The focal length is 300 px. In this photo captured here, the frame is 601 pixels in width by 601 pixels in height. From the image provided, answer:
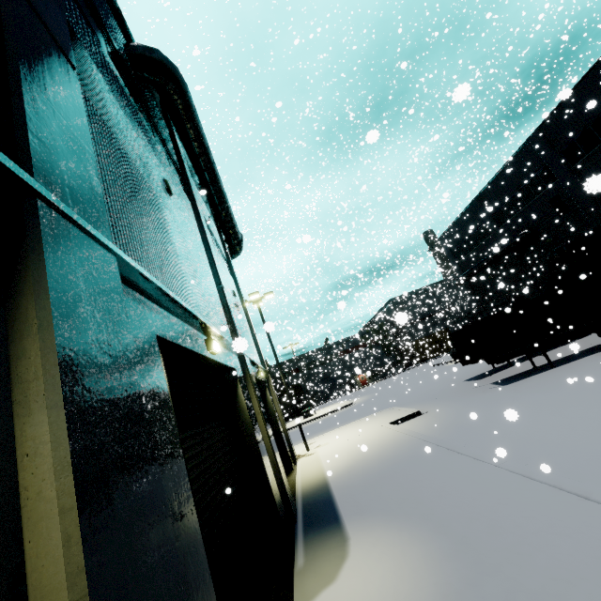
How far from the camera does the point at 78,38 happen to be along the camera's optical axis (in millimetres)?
4754

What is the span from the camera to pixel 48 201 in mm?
2021

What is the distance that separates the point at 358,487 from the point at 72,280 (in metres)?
9.58

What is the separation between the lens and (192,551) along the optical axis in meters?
2.78

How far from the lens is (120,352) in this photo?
232 cm

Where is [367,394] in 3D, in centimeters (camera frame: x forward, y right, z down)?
(4247, 949, 1334)

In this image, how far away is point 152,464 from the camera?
2.22 meters

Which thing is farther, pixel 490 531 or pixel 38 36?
pixel 490 531

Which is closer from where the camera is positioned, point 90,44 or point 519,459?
point 90,44

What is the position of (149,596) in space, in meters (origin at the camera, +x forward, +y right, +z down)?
(1.72, -0.86, 1.70)

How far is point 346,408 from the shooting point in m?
35.9

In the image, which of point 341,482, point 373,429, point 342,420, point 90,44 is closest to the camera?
point 90,44

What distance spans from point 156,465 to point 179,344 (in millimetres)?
2367

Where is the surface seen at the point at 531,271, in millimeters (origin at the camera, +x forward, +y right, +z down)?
(27688, 21328, -2639)

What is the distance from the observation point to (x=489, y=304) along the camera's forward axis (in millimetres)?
34344

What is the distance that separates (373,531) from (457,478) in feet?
8.11

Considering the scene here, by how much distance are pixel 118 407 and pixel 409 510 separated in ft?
22.8

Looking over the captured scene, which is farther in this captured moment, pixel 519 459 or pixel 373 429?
pixel 373 429

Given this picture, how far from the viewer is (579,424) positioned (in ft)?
26.6

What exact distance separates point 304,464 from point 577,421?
423 inches

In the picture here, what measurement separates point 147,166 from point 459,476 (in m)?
10.0

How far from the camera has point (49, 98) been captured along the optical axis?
8.59ft

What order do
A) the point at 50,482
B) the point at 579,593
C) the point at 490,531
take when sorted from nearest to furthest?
the point at 50,482 < the point at 579,593 < the point at 490,531
